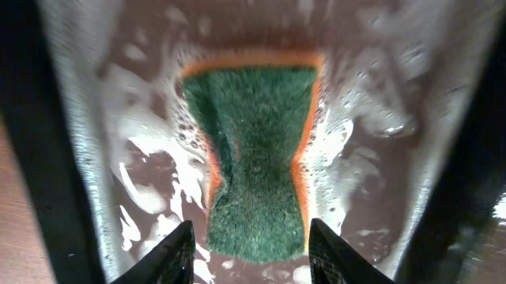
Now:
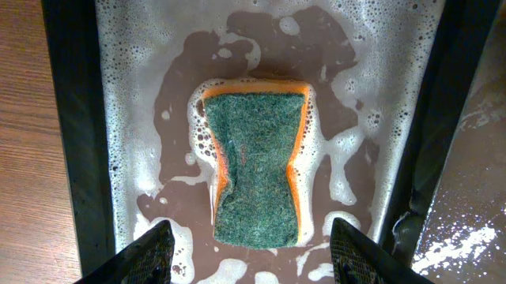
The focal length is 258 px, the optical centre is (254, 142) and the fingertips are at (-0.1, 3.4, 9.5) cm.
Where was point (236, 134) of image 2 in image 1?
[227, 123]
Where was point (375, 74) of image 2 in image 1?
[427, 33]
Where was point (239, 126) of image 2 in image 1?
[230, 113]
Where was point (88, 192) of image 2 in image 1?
[54, 196]
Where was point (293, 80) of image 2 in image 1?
[302, 47]
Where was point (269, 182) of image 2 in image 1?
[269, 183]
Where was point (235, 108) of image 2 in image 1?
[222, 89]
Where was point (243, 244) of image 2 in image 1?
[239, 255]
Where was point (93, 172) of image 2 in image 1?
[59, 163]
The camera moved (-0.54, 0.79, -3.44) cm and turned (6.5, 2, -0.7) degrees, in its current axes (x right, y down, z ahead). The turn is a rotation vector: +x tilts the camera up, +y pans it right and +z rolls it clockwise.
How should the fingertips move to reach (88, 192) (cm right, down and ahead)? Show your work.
Match in image 1: (54, 196)
Lens distortion: small
Without the rotation = (54, 196) rotated by (-6.5, -2, 0.7) degrees = (32, 227)
Parallax in x = 32 - 88 = -56 px
Pixels from centre = 32 - 254 = -222 px
Depth = (focal length × move right - pixels from centre × move ahead) / parallax = (258 × (-0.54) - (-222) × (-3.44)) / (-56) = (-139.32 - 763.68) / (-56) = -903 / (-56) = 16.1 cm
Right of the camera = (x - centre x) × depth / focal length = (88 - 254) × 16.1 / 258 = -10.4 cm
Down from the camera = (y - centre y) × depth / focal length = (192 - 142) × 16.1 / 258 = 3.1 cm
From the fingertips = (right, down, depth) - fingertips = (-10.4, 3.1, 16.1) - (-0.1, 3.4, 9.5) = (-10.3, -0.3, 6.6) cm
If I closed now, would that point be between the fingertips? no
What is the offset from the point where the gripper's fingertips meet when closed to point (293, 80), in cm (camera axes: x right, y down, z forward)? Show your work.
Match in image 1: (302, 47)
Lens distortion: small
Without the rotation = (302, 47) rotated by (-6.5, -2, 0.7) degrees = (292, 80)
Parallax in x = 292 - 293 = -1 px, too small to triangulate
Depth ≈ 13.8 cm
Right of the camera = (x - centre x) × depth / focal length = (293 - 254) × 13.8 / 258 = 2.1 cm
Down from the camera = (y - centre y) × depth / focal length = (80 - 142) × 13.8 / 258 = -3.3 cm
From the fingertips = (right, down, depth) - fingertips = (2.1, -3.3, 13.8) - (-0.1, 3.4, 9.5) = (2.2, -6.7, 4.3) cm
If I closed now, would that point be between the fingertips? no
